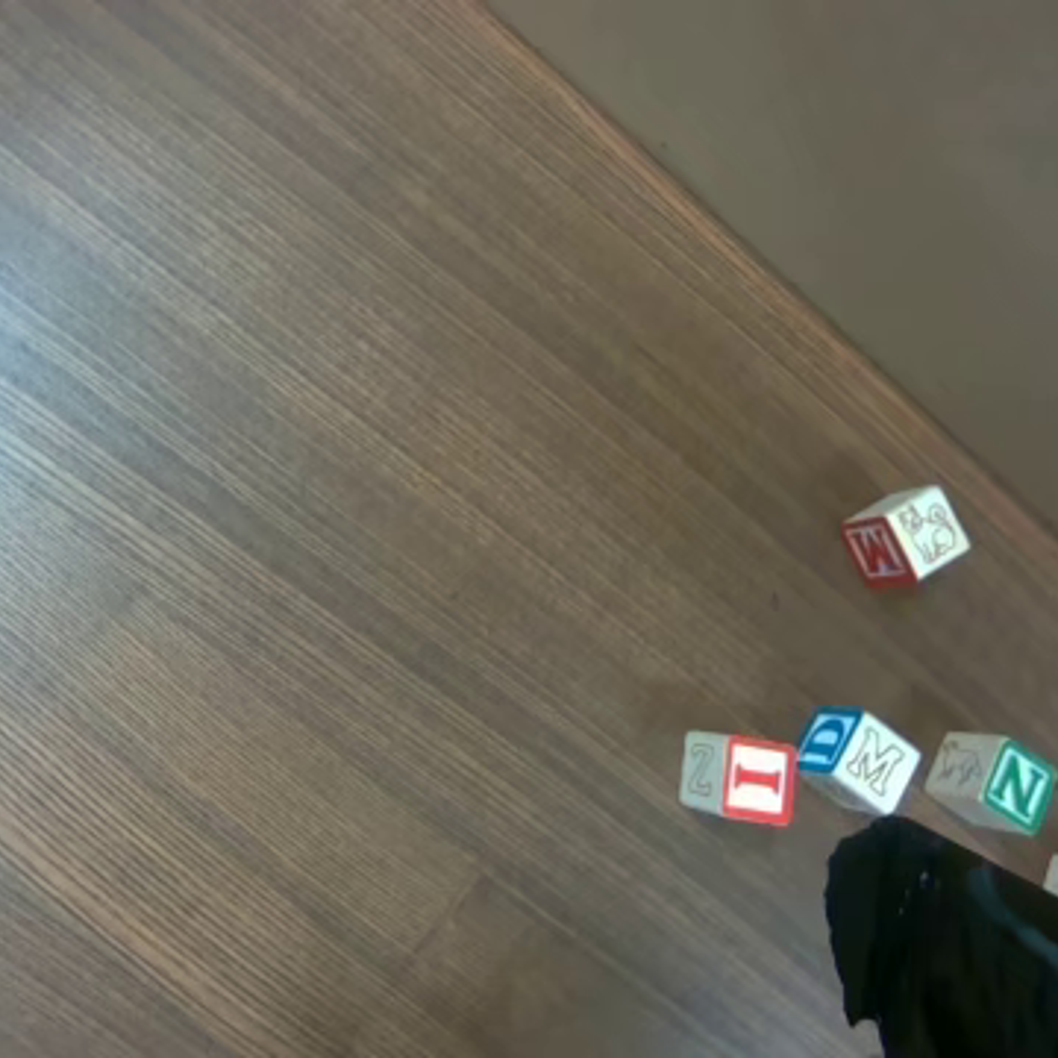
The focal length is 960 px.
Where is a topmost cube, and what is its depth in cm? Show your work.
Position in the image: (906, 539)
Endpoints: (884, 501), (927, 578)
Size in pixels = √((927 - 884)² + (578 - 501)²) = 88 px
Actual size ≈ 3.5 cm
Depth = focal length × actual size / size in pixels = 960 × 3.5 / 88 = 38.2 cm
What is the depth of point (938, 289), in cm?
38.3
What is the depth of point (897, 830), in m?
0.089
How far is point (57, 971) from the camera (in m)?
0.323
